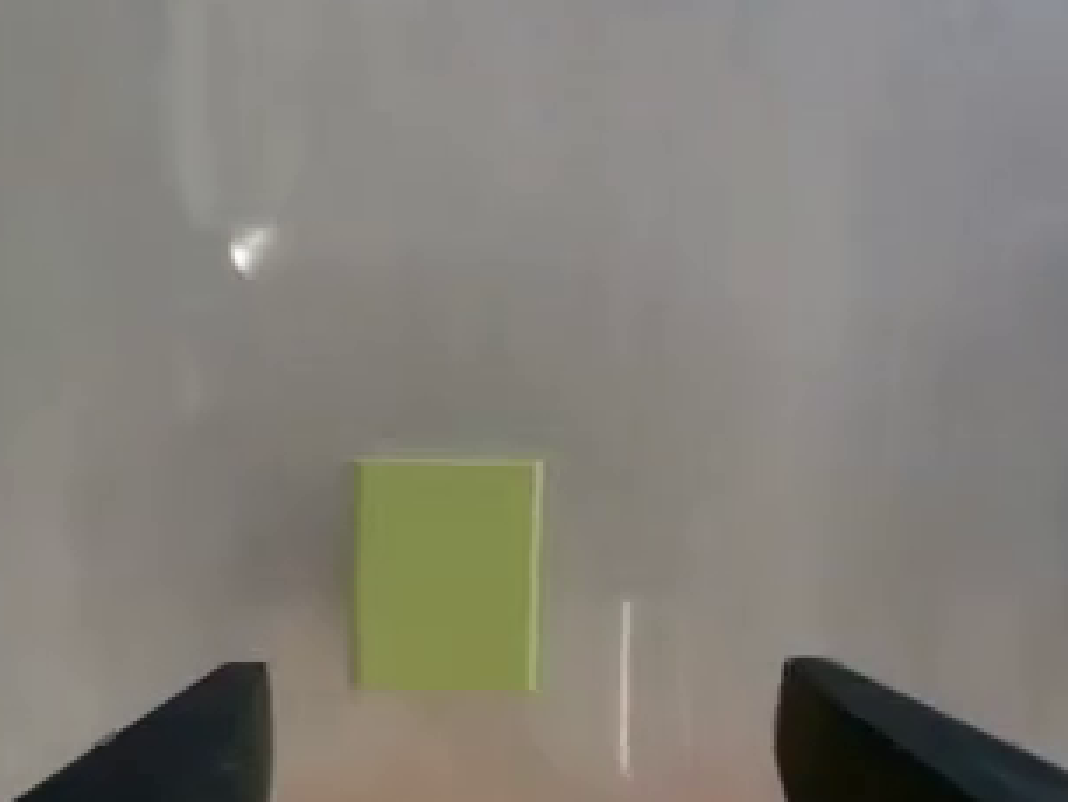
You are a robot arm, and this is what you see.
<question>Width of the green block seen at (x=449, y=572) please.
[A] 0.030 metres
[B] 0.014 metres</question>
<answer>[A]</answer>
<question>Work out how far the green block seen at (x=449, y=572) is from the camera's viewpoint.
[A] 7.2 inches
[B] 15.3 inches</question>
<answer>[A]</answer>
